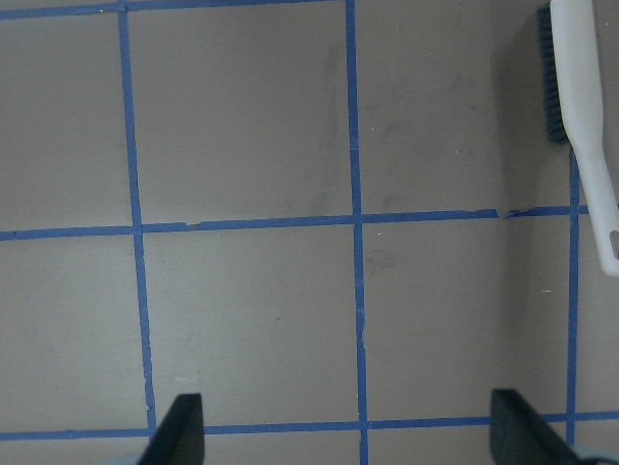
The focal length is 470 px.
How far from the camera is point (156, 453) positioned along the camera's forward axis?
0.366 ft

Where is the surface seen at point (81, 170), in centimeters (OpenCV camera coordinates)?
(-25.3, -6.8, 52.3)

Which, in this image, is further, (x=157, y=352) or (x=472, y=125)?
(x=157, y=352)

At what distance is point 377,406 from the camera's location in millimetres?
548

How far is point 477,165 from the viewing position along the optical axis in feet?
1.693

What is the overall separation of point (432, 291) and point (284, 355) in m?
0.185

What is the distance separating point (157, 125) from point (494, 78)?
0.369 meters

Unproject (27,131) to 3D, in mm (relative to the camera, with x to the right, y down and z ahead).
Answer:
(-311, -112, 519)

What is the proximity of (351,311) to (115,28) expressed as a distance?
40.3cm

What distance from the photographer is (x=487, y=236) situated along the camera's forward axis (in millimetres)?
525

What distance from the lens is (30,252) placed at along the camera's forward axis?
0.535 meters

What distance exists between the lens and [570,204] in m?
0.519

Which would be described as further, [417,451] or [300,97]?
[417,451]

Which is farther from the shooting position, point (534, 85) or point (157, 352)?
point (157, 352)

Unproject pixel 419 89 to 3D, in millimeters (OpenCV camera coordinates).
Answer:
(119, -155, 508)

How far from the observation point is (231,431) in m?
0.555

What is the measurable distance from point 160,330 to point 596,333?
498 millimetres

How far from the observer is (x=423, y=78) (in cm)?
50.6

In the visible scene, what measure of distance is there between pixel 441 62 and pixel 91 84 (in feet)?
1.245

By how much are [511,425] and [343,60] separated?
1.459ft

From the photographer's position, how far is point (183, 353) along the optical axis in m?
0.545
